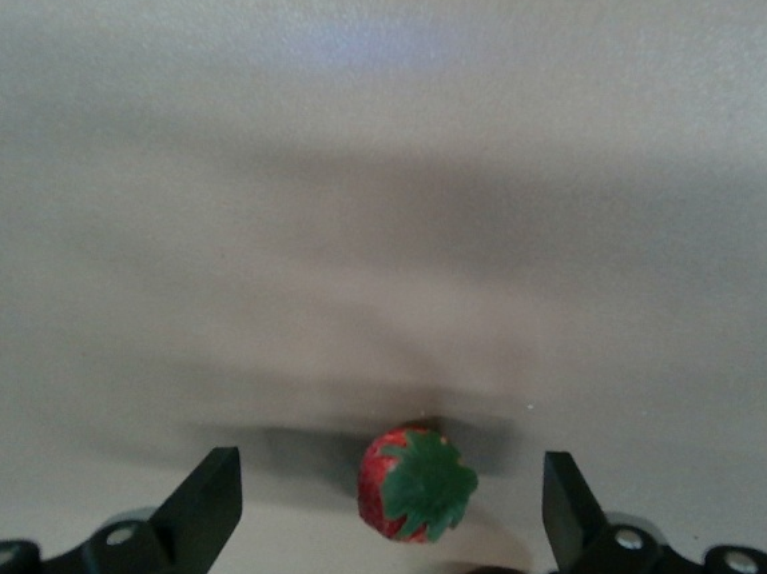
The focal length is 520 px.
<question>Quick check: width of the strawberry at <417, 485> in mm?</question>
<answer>31 millimetres</answer>
